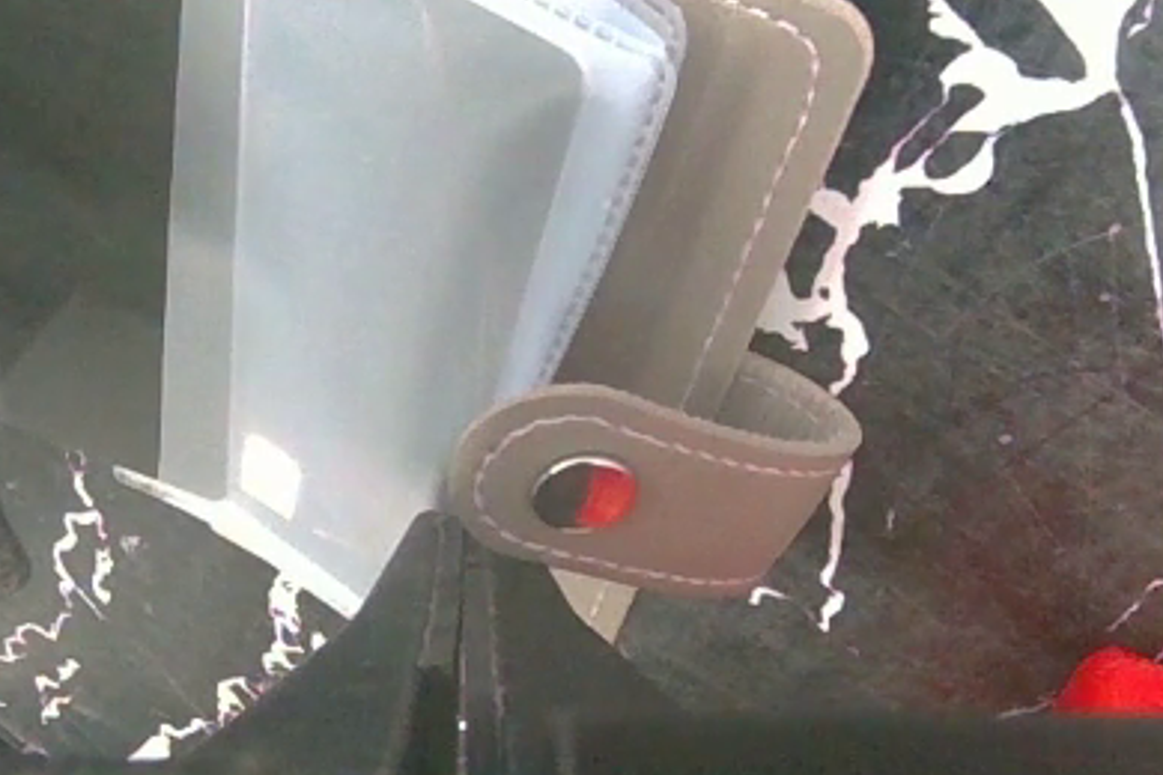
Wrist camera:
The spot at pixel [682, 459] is 1.0 in above the table.
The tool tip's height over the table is 0.6 in.
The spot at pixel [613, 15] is 0.6 in above the table.
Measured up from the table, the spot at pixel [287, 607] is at 0.0 in.
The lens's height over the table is 4.5 in.
